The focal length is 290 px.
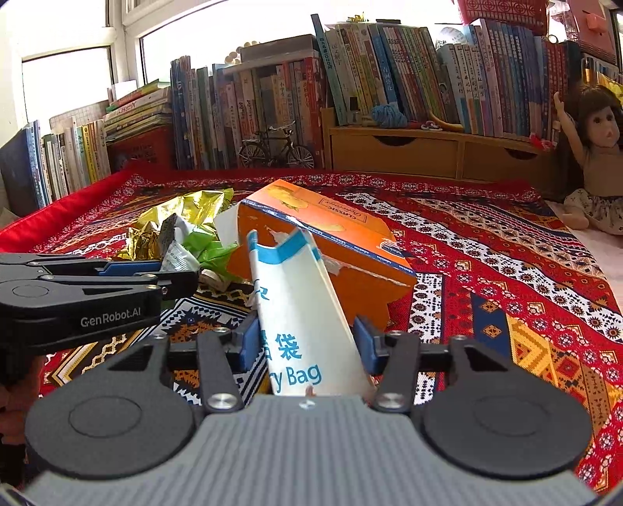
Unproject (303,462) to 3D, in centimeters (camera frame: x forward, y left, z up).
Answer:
(4.0, 0.1, -3.7)

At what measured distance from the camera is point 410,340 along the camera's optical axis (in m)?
0.087

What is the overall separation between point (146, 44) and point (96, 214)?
0.719 meters

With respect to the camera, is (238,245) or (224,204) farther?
(224,204)

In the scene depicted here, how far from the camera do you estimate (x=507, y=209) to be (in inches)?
13.74

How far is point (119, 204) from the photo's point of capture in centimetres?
54.0

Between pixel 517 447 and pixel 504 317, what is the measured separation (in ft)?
0.637

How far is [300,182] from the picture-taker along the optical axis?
19.54 inches

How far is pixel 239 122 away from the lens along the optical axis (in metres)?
0.583

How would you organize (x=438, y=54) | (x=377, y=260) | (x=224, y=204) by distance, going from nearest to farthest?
(x=377, y=260), (x=224, y=204), (x=438, y=54)

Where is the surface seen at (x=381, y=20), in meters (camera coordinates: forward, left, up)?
(0.432, -0.146, 0.455)

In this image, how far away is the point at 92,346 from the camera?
193 millimetres

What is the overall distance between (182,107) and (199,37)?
357 millimetres

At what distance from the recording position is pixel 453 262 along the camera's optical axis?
0.257m

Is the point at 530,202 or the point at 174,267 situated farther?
the point at 530,202

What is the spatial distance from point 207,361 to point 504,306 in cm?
22.7

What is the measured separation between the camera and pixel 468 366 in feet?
0.215

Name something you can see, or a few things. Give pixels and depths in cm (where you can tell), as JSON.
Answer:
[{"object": "orange box", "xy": [331, 241], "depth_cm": 19.9}, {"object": "white bag", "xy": [304, 311]}]
